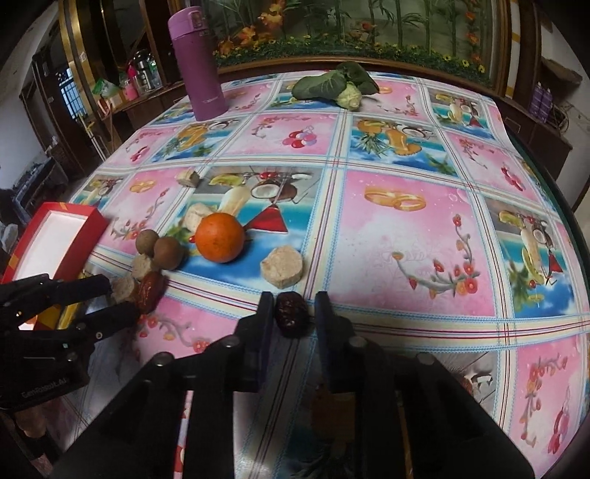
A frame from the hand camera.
<question>What is the distance between the camera and the spot at [220, 75] (mm)? Digits only.</question>
<answer>1016</answer>
<question>Which of the spot at [385, 177] or the spot at [328, 95] is the shorter distance from the camera?</question>
<answer>spot at [385, 177]</answer>
<question>From the camera, how far is the spot at [365, 364] (mm)? Digits only.</question>
<answer>64</answer>
